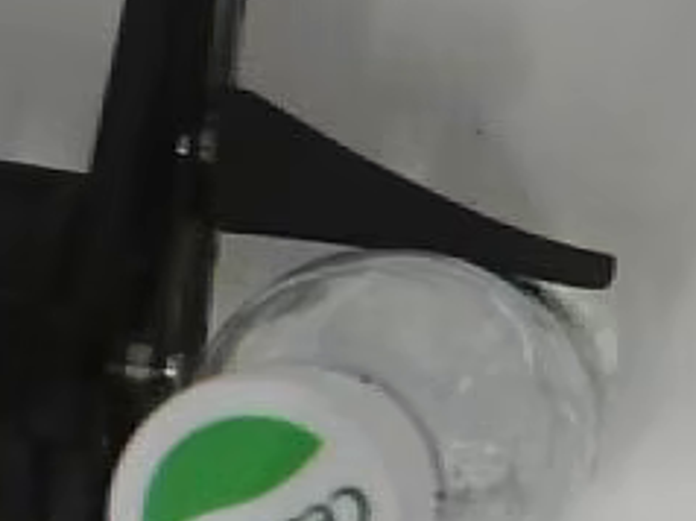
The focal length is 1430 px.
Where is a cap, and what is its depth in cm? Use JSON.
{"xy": [273, 510], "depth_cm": 13.4}
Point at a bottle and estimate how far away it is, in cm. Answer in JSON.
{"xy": [375, 452], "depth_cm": 13.3}
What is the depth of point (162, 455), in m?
0.14
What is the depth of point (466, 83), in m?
0.32
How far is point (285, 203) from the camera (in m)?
0.22
